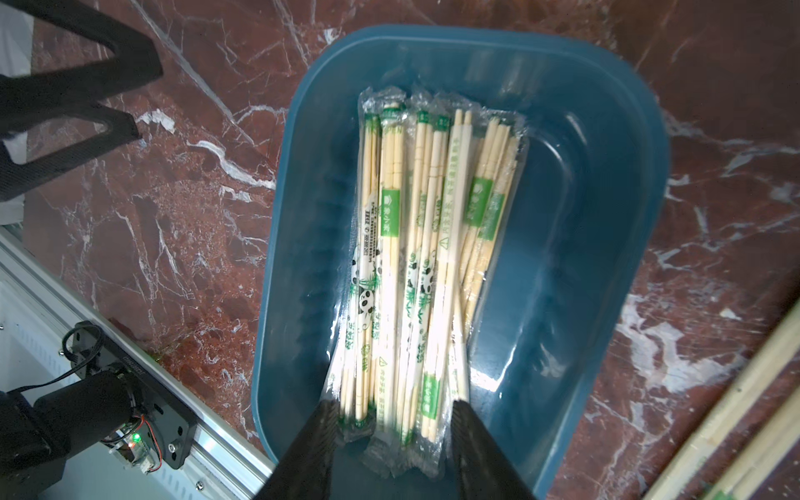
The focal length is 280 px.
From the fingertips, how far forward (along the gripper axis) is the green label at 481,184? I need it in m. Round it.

0.10 m

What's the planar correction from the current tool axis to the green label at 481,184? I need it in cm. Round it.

Right 5 cm / up 5 cm

